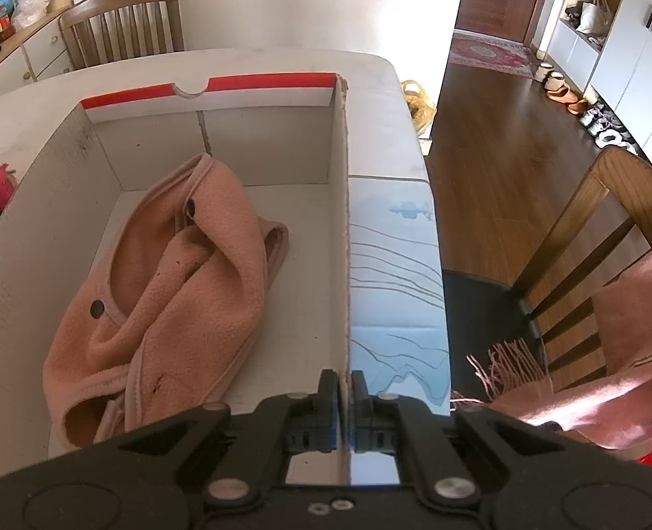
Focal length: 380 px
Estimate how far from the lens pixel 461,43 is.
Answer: It's about 221.1cm away.
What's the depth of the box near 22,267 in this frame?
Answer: I'd say 19.7cm.
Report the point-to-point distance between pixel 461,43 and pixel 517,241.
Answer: approx 175.8cm
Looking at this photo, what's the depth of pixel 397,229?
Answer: Its depth is about 30.4cm.
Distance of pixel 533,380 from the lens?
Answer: Somewhere near 53.6cm.
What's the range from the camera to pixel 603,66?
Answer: Somewhere near 158.1cm.
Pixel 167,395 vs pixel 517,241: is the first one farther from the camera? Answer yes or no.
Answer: no
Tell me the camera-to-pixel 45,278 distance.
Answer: Depth: 22.1cm.
